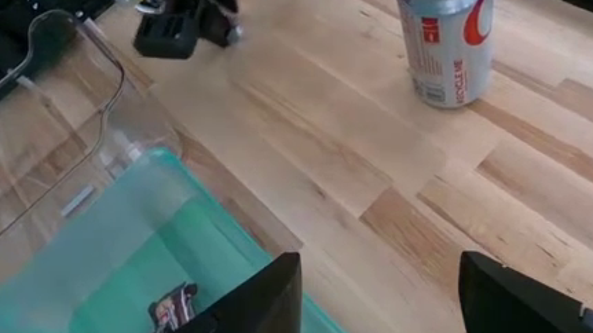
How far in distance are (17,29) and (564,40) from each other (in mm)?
605

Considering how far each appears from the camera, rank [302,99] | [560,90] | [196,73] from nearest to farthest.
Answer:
[560,90] → [302,99] → [196,73]

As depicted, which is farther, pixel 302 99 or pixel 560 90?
pixel 302 99

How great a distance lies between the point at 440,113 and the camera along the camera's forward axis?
0.380 m

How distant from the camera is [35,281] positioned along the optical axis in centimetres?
37.2

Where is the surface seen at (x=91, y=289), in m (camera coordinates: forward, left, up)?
(0.411, 0.181, -0.110)

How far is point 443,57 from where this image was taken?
12.55 inches

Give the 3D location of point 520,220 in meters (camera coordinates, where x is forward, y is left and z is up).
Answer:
(0.314, -0.167, -0.040)

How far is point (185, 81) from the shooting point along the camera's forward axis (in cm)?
50.9

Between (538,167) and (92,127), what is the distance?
0.458 meters

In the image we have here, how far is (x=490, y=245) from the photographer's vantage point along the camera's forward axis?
31.3cm

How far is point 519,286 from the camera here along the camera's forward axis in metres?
0.079

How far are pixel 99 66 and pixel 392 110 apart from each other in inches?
14.69

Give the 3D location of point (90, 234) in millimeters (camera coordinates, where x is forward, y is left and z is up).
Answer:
(383, 168, -57)

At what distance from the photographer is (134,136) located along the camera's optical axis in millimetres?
439

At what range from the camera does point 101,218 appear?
382mm

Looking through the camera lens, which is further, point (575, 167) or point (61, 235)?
point (61, 235)

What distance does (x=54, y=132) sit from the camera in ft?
1.778

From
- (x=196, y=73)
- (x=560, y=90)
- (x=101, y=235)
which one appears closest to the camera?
(x=560, y=90)

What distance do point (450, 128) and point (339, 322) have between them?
0.604 ft

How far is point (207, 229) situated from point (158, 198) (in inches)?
1.98

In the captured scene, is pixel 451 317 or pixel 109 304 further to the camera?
pixel 109 304

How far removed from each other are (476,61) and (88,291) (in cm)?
38.0
